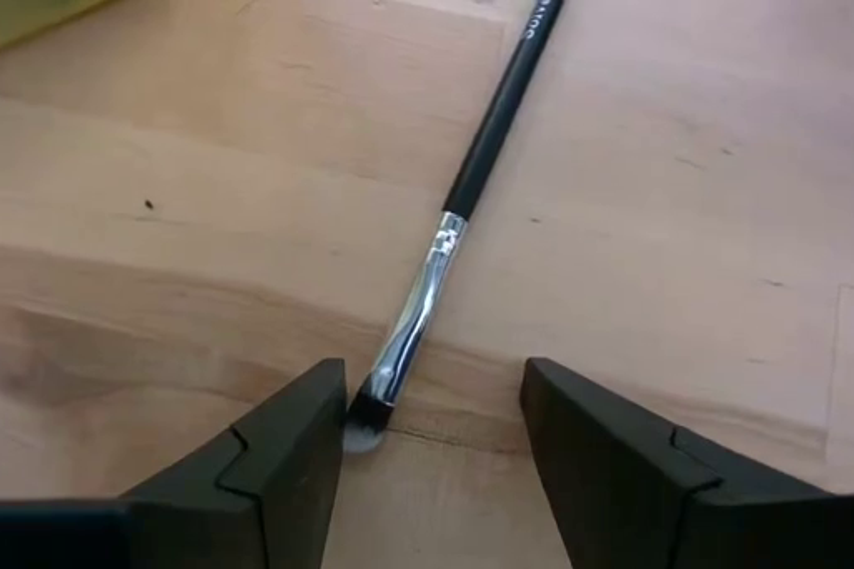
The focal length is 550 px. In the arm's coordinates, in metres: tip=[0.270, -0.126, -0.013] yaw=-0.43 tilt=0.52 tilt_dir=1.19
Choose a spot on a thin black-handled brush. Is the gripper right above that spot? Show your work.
Thin black-handled brush: at (373, 405)
Where the gripper would land: (448, 389)
Error right in the image ≈ -0.015 m
Error up in the image ≈ -0.004 m
Image right, in the arm's axes = (cos(yaw), sin(yaw)) = (cos(-0.43), sin(-0.43)) = (0.909, -0.417)
Image up, in the arm's axes = (-sin(yaw), cos(yaw)) = (0.417, 0.909)
Move = error right × image right + error up × image up = -0.015 × (0.909, -0.417) + (-0.004) × (0.417, 0.909) = (-0.015, 0.003) m
Goal = tip + move = (0.270, -0.126) + (-0.015, 0.003) = (0.255, -0.123) m
Distance to move = √((-0.015)² + 0.003²) = 0.015 m
Lined up (within 0.02 m)? 0.015 < 0.02, so yes
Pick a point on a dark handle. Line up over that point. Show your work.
Dark handle: at (485, 150)
Where the gripper would land: (448, 389)
Error right in the image ≈ 0.009 m
Error up in the image ≈ 0.050 m
Image right, in the arm's axes = (cos(yaw), sin(yaw)) = (cos(-0.43), sin(-0.43)) = (0.909, -0.417)
Image up, in the arm's axes = (-sin(yaw), cos(yaw)) = (0.417, 0.909)
Move = error right × image right + error up × image up = 0.009 × (0.909, -0.417) + 0.050 × (0.417, 0.909) = (0.029, 0.042) m
Goal = tip + move = (0.270, -0.126) + (0.029, 0.042) = (0.299, -0.084) m
Distance to move = √(0.029² + 0.042²) = 0.051 m
Lined up to begin with (within 0.02 m)? 0.051 ≥ 0.02, so no
